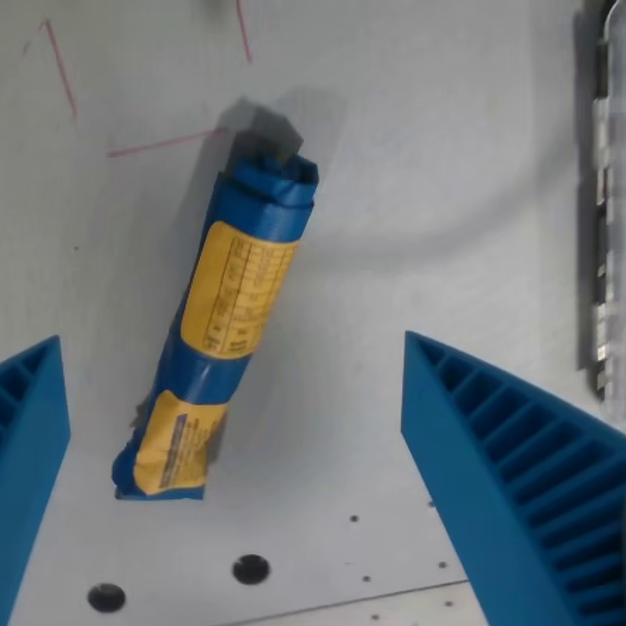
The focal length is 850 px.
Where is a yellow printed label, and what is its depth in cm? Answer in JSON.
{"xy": [241, 270], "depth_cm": 29.7}
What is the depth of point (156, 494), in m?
0.345
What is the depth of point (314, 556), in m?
0.403
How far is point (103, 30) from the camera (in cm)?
29.4
